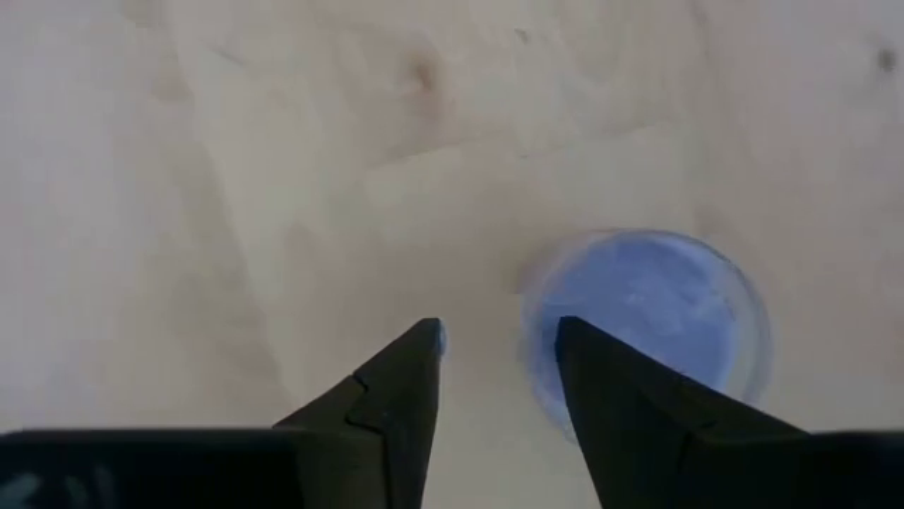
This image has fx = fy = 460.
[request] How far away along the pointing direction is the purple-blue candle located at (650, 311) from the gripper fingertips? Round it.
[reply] 3 cm
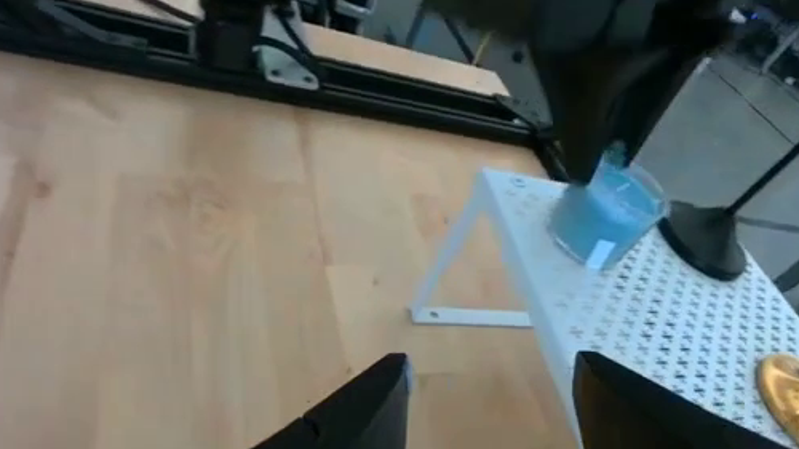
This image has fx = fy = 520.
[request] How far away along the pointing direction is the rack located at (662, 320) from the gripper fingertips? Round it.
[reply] 16 cm
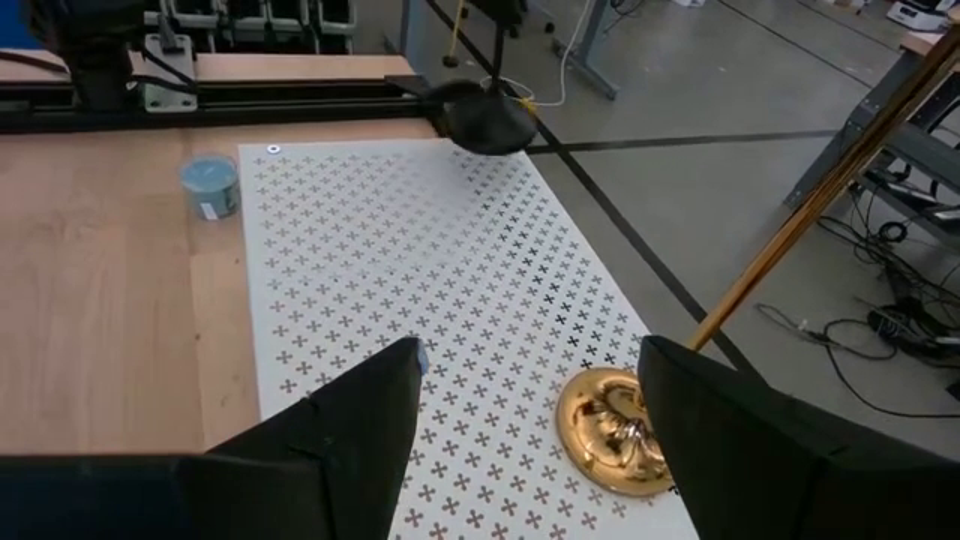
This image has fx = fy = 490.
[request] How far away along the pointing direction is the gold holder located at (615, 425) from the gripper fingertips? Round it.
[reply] 9 cm
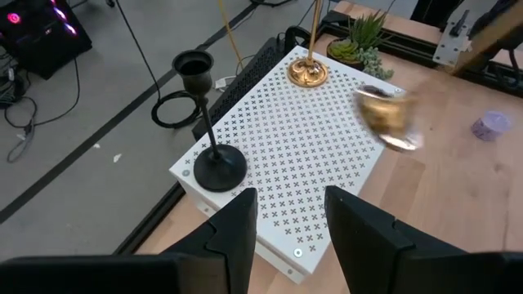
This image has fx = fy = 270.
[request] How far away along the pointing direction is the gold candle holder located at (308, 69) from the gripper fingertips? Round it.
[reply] 35 cm
